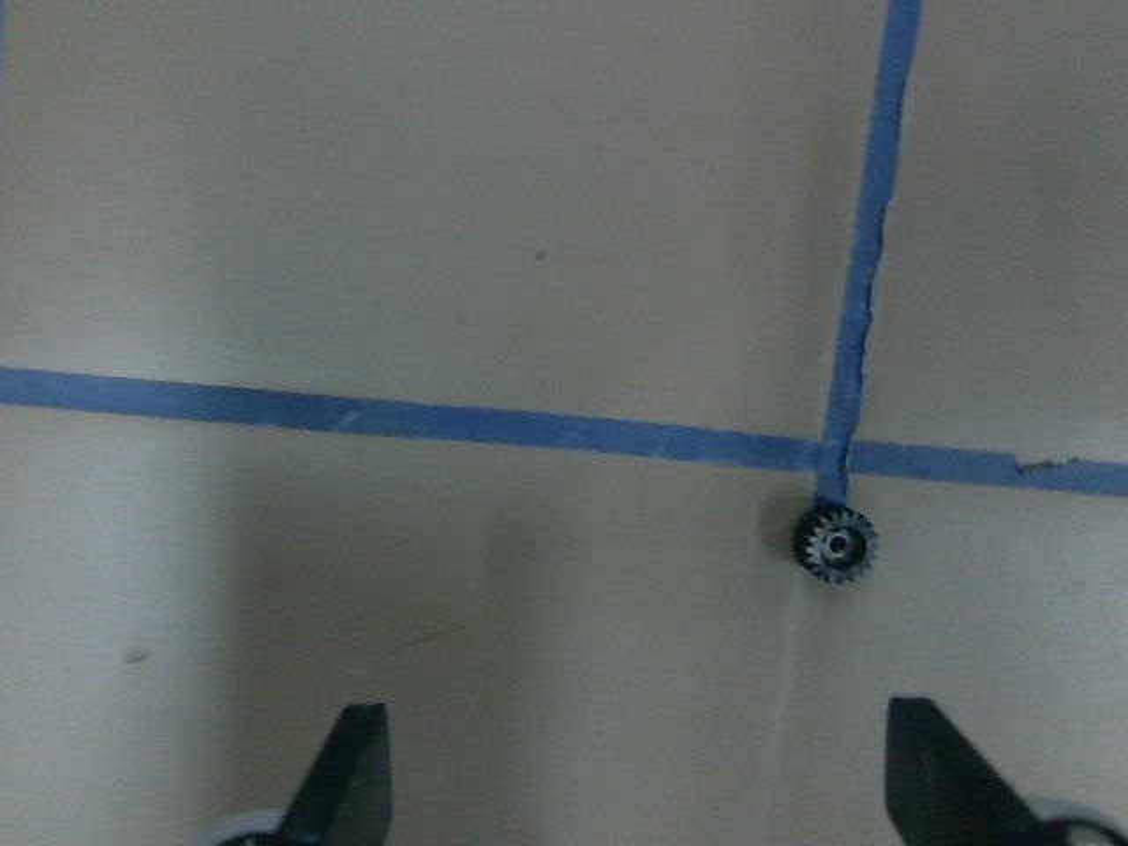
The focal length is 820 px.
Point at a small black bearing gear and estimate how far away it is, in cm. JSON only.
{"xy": [836, 538], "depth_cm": 23.5}
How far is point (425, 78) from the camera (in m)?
0.22
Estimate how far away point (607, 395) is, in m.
0.23
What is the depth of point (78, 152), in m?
0.22
